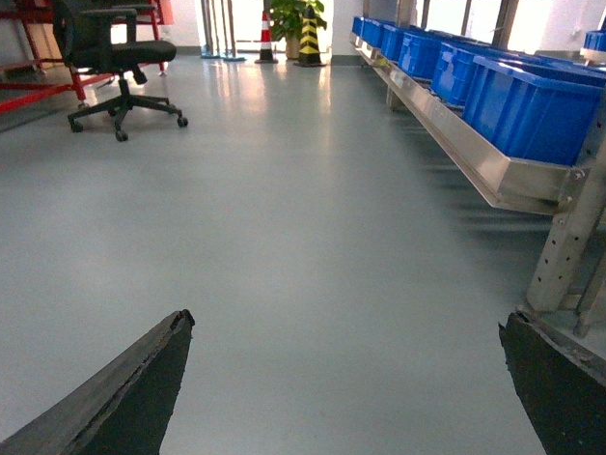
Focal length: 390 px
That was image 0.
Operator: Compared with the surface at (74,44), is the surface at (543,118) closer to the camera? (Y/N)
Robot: Y
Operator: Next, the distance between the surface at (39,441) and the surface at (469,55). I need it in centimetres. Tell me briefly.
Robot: Straight line: 135.1 cm.
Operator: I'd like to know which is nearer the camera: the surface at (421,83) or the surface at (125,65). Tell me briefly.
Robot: It looks like the surface at (421,83) is nearer.
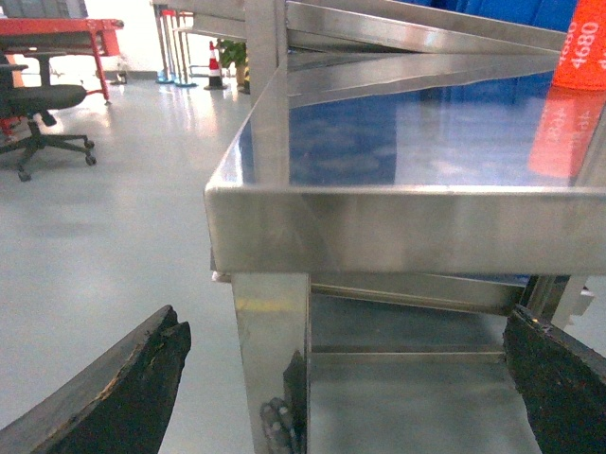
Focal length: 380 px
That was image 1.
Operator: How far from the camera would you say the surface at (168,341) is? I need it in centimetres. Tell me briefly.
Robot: Maybe 8.8 cm.
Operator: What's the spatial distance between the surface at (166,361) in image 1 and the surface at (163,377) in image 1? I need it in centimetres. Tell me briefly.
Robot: They're about 0.3 cm apart.
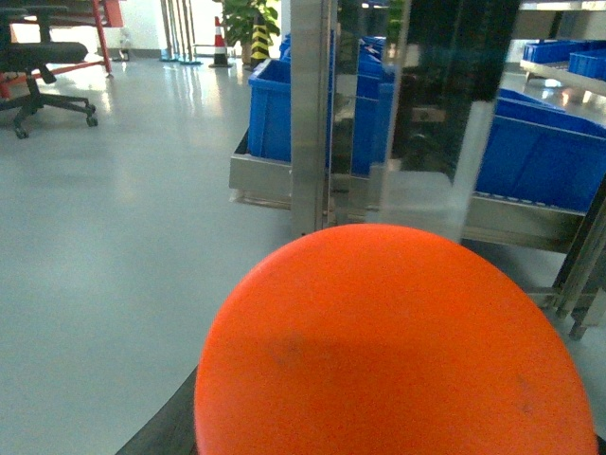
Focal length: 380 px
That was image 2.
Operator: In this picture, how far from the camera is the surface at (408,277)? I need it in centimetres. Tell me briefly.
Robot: Depth: 7.5 cm.
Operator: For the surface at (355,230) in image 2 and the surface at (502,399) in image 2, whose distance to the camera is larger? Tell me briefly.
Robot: The surface at (355,230) in image 2 is deeper.
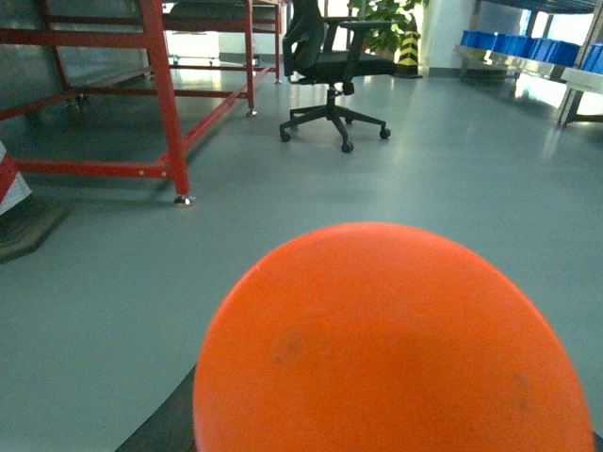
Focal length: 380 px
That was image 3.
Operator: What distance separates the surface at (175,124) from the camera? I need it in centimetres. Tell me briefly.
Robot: It's roughly 129.0 cm from the lens.
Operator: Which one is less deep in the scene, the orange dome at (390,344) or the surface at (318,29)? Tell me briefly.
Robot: The orange dome at (390,344) is closer.
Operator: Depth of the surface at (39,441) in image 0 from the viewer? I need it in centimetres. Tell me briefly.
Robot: Depth: 6.3 cm.
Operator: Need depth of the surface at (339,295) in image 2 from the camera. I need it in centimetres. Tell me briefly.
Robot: Roughly 7.3 cm from the viewpoint.
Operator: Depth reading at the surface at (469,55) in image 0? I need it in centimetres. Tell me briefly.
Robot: 116.7 cm from the camera.
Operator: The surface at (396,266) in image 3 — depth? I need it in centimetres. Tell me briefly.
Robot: Roughly 7.9 cm from the viewpoint.
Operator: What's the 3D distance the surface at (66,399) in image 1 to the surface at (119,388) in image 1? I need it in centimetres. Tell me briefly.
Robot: Somewhere around 0.8 cm.
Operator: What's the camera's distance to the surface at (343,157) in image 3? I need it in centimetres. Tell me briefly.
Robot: Somewhere near 193.7 cm.
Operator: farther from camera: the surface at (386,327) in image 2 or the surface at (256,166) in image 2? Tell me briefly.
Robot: The more distant is the surface at (256,166) in image 2.
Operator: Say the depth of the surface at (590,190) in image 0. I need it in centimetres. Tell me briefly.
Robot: The surface at (590,190) in image 0 sits about 73.9 cm away.
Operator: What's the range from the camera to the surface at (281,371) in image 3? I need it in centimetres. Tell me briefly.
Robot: 6.9 cm or so.
